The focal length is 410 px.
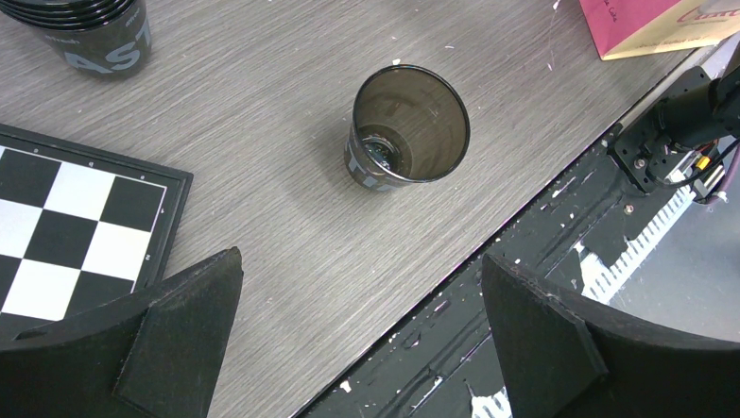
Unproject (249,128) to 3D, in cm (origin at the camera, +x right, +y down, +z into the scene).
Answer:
(-10.3, -6.9, 34.9)

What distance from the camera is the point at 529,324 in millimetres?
106

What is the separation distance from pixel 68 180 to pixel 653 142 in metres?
0.56

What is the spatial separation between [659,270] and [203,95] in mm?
497

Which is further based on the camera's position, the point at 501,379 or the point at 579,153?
the point at 579,153

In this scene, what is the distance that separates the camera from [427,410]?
0.35 m

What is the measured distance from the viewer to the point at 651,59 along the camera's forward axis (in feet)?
1.66

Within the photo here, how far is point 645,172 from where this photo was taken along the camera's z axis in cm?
45.7

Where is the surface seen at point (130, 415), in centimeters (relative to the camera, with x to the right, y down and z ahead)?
(-4.7, 4.1, 7.9)

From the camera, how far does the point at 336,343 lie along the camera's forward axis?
13.28 inches

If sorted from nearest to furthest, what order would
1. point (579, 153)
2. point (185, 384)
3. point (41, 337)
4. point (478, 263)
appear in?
point (41, 337) → point (185, 384) → point (478, 263) → point (579, 153)

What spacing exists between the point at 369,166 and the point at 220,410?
214 mm

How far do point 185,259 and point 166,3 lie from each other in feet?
0.73

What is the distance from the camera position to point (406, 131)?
0.35 m

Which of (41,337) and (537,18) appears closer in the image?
(41,337)

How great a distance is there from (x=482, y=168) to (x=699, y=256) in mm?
290

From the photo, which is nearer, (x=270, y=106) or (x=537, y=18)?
(x=270, y=106)

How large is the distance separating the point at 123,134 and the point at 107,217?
0.07 m

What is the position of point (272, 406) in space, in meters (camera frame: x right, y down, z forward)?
(-0.076, 0.154, 0.315)

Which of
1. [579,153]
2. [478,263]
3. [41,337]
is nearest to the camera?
[41,337]

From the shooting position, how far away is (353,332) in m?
0.34

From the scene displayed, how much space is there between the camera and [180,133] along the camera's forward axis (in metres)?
0.33

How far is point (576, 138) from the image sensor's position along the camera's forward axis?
44.9 centimetres
